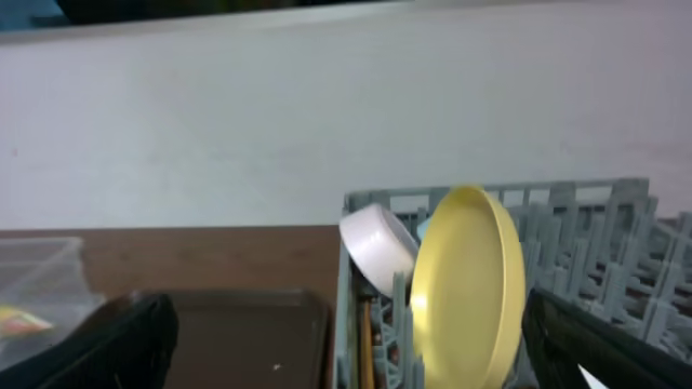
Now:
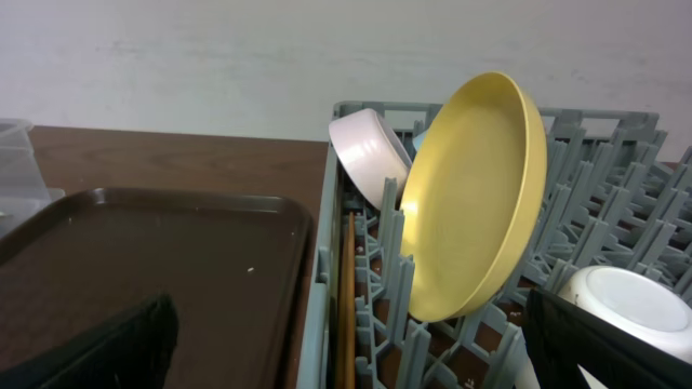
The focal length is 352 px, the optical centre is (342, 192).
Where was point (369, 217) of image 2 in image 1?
[383, 304]
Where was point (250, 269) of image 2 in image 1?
[276, 366]
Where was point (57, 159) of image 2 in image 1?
[98, 261]
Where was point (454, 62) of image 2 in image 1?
[450, 146]
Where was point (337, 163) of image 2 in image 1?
[349, 258]
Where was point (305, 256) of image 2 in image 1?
[326, 348]
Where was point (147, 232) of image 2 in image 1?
[181, 333]
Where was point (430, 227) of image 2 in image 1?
[440, 315]
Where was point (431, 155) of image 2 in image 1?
[433, 251]
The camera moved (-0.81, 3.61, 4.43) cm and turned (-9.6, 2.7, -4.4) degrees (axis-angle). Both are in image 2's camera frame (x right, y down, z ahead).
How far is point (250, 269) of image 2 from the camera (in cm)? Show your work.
In image 1: (276, 366)
Lens distortion: small
Without the rotation = (276, 366) rotated by (9.6, -2.7, 4.4) degrees = (253, 293)
Shift in y = 293 - 269 = 24 px
Pixels from centre = 293 - 192 = 101 px
Depth = (focal length × move down - pixels from centre × move ahead) / shift = (352 × 3.61 - 101 × 4.43) / 24 = (1270.72 - 447.43) / 24 = 823.29 / 24 = 34.3 cm
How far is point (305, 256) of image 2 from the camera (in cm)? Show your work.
In image 1: (326, 348)
Lens distortion: small
Without the rotation = (326, 348) rotated by (9.6, -2.7, 4.4) degrees = (302, 280)
Shift in y = 280 - 256 = 24 px
Pixels from centre = 280 - 192 = 88 px
Depth = (focal length × move down - pixels from centre × move ahead) / shift = (352 × 3.61 - 88 × 4.43) / 24 = (1270.72 - 389.84) / 24 = 880.88 / 24 = 36.7 cm
